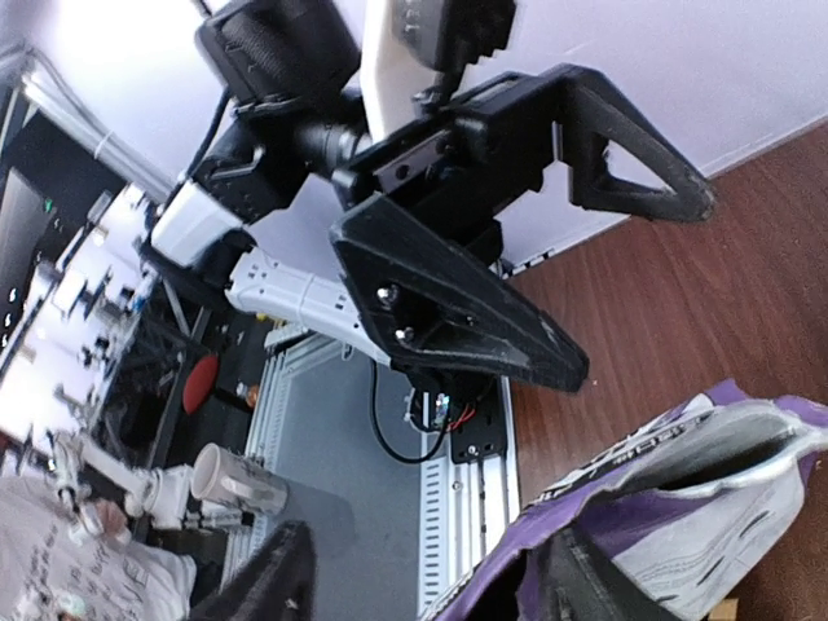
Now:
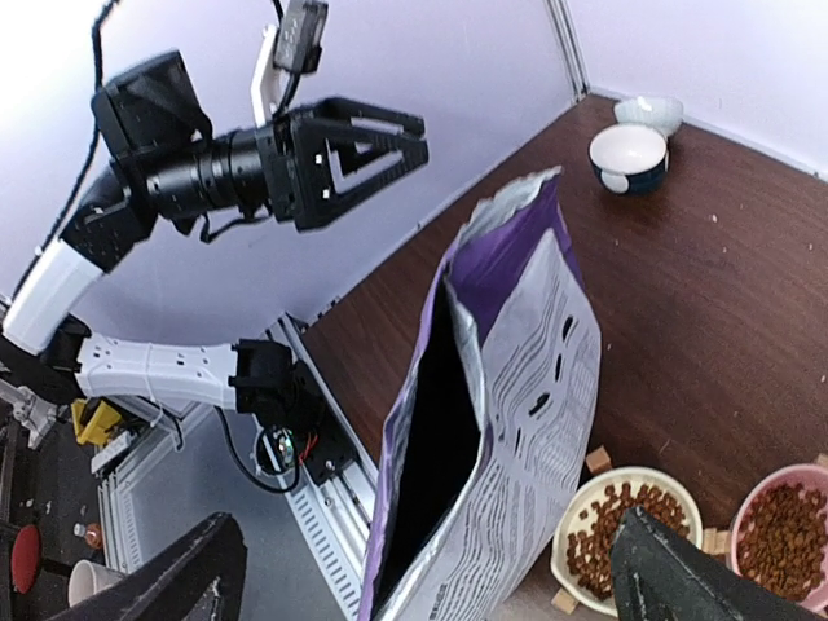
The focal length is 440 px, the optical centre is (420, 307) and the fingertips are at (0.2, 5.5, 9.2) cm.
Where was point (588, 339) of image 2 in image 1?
[779, 523]
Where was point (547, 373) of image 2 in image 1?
[688, 583]
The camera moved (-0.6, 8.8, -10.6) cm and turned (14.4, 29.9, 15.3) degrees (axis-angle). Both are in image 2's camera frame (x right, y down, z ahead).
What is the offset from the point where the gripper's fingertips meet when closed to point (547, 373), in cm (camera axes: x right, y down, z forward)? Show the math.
Match in image 1: (688, 583)
Lens distortion: too large to triangulate
Estimated depth ≈ 26.0 cm
Right of the camera ≈ 7.8 cm
Down from the camera ≈ 4.0 cm
From the fingertips = (right, down, depth) − fingertips = (7.8, 4.0, 26.0) − (0.2, 5.5, 9.2) = (7.6, -1.5, 16.8) cm
Is that point where the fingertips would close? no
